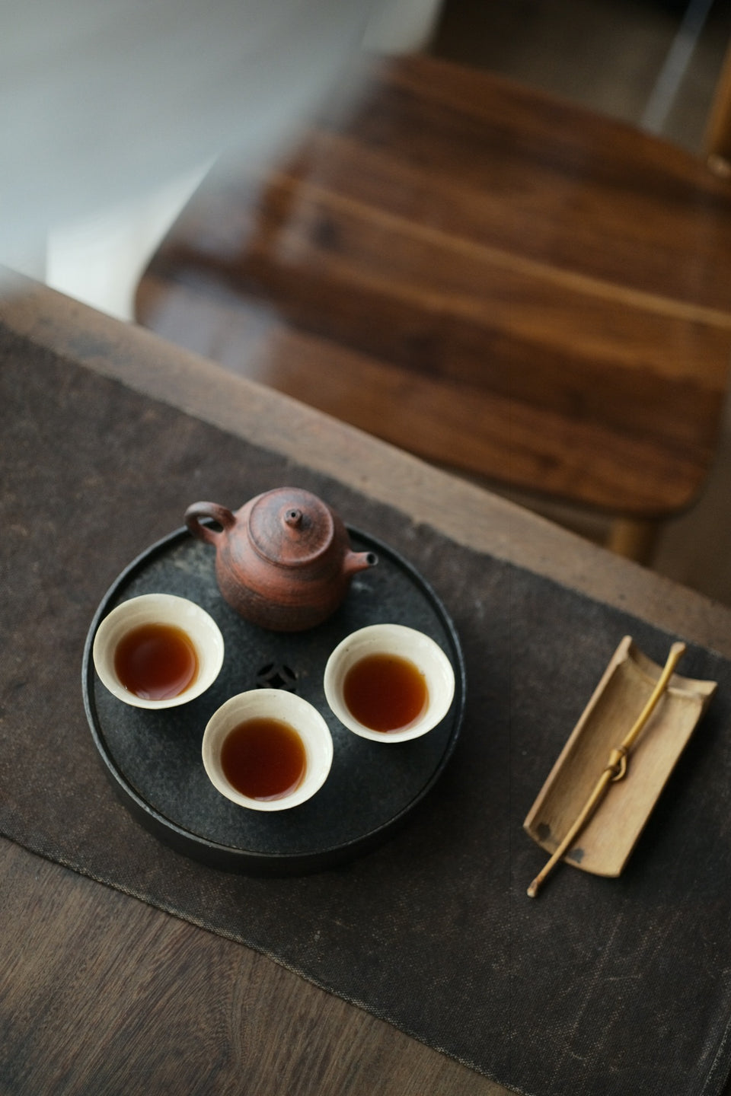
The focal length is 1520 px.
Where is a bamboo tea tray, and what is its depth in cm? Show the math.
Pixel: (595, 752)
Edge pixels: (566, 861), (661, 667)
Size in the image = sqrt((661 - 566)^2 + (861 - 667)^2) = 216 px
True size ≈ 12.4 cm
Depth = focal length * true size / size in the image = 1520 * 12.4 / 216 = 87.3 cm
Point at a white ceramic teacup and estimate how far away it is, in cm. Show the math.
Pixel: (281, 715)
Edge pixels: (205, 730), (331, 756)
Size in the image = sqrt((331 - 205)^2 + (756 - 730)^2) = 129 px
True size ≈ 6.9 cm
Depth = focal length * true size / size in the image = 1520 * 6.9 / 129 = 81.3 cm
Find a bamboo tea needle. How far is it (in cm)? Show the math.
Pixel: (611, 769)
Edge pixels: (533, 896), (684, 644)
Size in the image = sqrt((684 - 533)^2 + (896 - 644)^2) = 294 px
True size ≈ 16.7 cm
Depth = focal length * true size / size in the image = 1520 * 16.7 / 294 = 86.3 cm
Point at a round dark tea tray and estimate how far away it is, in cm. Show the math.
Pixel: (277, 663)
Edge pixels: (97, 739), (461, 699)
Size in the image = sqrt((461 - 97)^2 + (739 - 699)^2) = 366 px
True size ≈ 20.1 cm
Depth = focal length * true size / size in the image = 1520 * 20.1 / 366 = 83.5 cm
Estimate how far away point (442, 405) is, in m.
1.06
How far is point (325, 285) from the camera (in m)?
1.10
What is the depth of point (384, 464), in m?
0.98
